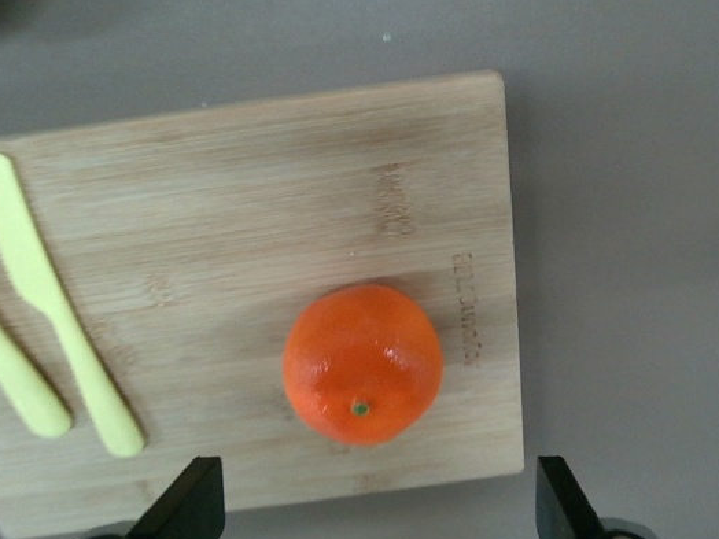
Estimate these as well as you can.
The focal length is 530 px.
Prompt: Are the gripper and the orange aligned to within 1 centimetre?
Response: No

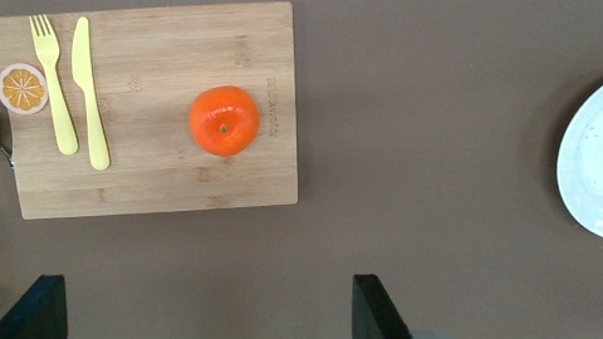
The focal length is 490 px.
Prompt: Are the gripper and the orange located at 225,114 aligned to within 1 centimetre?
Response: No

